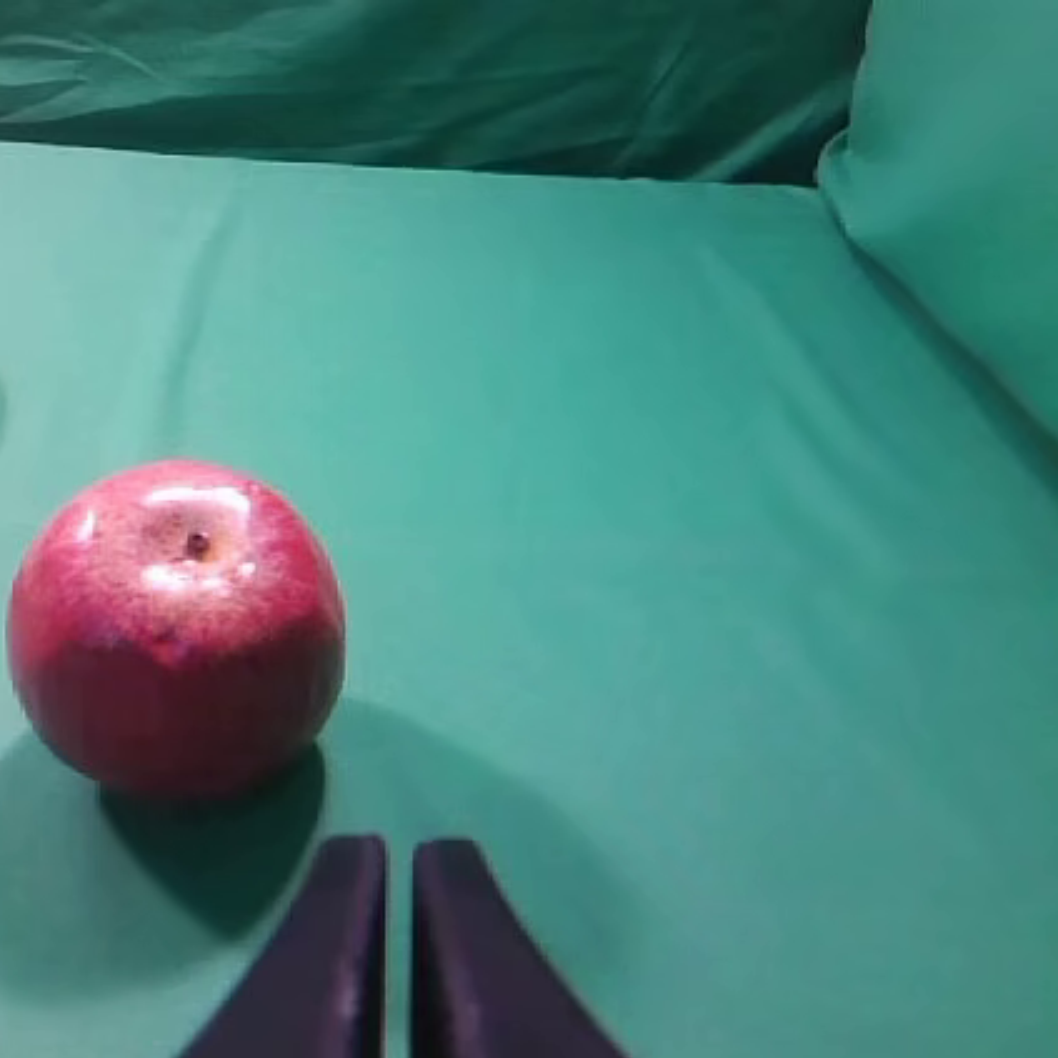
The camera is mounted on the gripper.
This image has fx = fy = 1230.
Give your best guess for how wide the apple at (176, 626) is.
7.6 centimetres.
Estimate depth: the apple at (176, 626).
26.4 centimetres.
